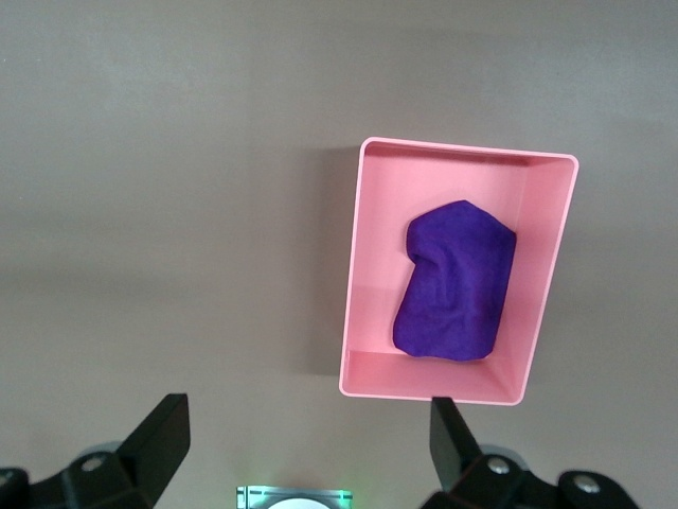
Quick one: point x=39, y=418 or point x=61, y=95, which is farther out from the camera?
Point x=39, y=418
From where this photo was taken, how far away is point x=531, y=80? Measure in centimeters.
Around 51.7 centimetres
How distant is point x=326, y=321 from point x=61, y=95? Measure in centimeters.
Around 45.9 centimetres
